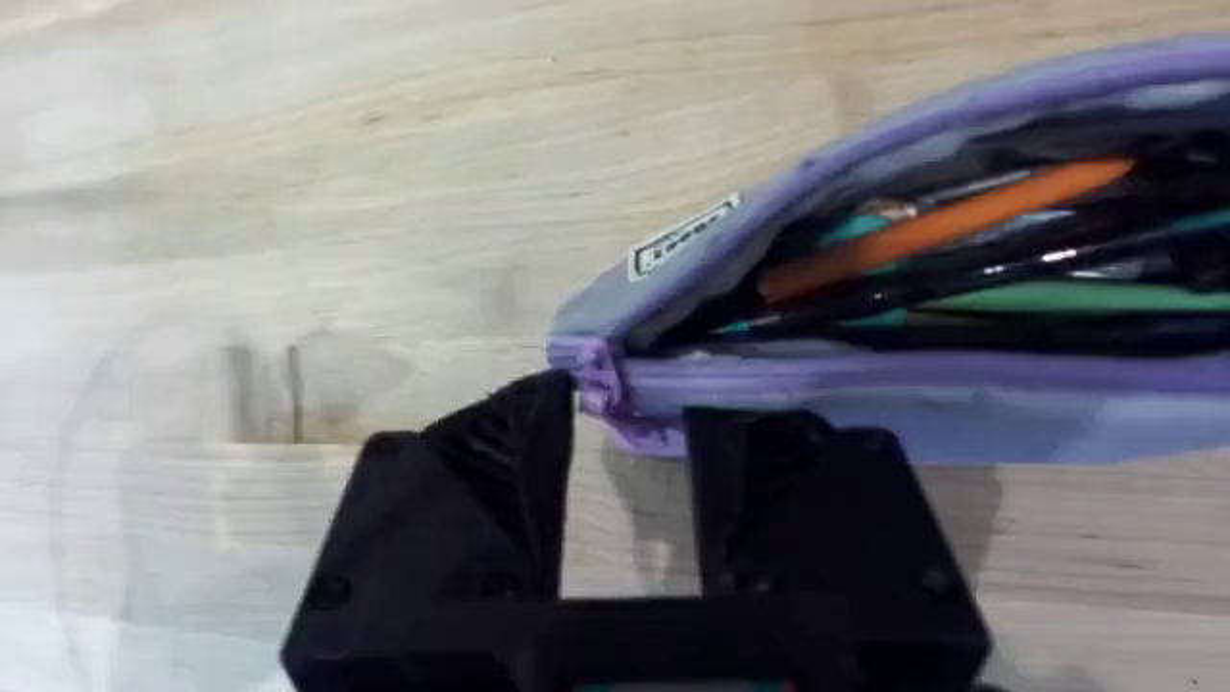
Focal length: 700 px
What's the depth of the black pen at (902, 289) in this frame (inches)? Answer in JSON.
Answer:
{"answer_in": 8.2}
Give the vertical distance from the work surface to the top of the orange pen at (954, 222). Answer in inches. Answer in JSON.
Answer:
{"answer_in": 1.7}
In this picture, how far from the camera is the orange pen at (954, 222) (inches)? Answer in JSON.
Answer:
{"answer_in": 7.9}
